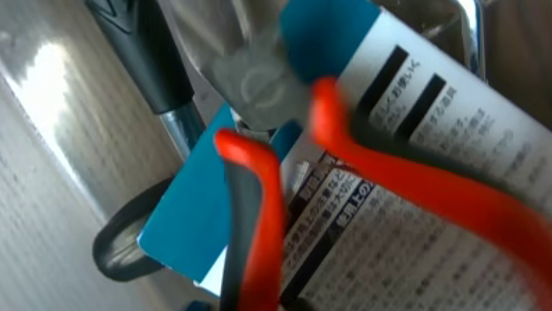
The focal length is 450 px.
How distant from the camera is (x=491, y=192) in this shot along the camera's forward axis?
0.340 ft

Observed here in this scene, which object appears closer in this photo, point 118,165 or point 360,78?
point 360,78

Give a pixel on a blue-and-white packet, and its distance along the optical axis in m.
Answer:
[469, 270], 0.111 m

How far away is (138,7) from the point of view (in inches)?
4.13

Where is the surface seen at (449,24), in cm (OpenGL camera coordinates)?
(5.3, 4.0, -14.5)

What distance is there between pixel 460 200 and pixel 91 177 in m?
0.12

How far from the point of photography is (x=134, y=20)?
106mm

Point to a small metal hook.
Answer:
[470, 11]

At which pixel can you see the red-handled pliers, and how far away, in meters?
(385, 158), 0.099 meters

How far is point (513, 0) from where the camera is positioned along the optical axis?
14.4 centimetres

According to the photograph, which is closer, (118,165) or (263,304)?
(263,304)

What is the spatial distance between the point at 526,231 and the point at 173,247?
3.16 inches

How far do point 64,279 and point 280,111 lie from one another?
11.9 cm

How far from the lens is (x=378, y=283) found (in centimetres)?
10.8

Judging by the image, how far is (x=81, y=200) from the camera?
0.15 meters

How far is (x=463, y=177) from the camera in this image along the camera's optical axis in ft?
0.34

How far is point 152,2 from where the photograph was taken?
0.11 meters

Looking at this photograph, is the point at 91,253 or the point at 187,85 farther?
the point at 91,253

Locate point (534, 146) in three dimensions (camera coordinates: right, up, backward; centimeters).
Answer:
(5.9, 0.2, -10.8)
